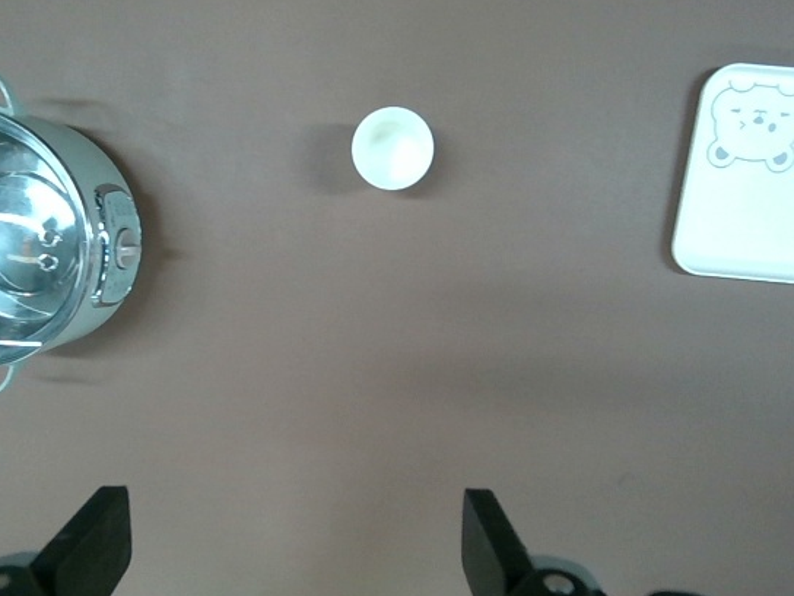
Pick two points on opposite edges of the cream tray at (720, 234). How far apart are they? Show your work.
Real span ≈ 22.4 cm
Edge pixels: (731, 65), (731, 278)
Apparent span = 278 − 65 = 213 px
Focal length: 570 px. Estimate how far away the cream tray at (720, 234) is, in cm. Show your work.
Depth = focal length × real span / apparent span = 570 × 22.4 / 213 = 59.9 cm
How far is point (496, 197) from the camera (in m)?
0.623
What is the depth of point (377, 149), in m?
0.567
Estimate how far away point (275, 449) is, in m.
0.683
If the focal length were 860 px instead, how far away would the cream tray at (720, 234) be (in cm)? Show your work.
Depth = focal length × real span / apparent span = 860 × 22.4 / 213 = 90.4 cm
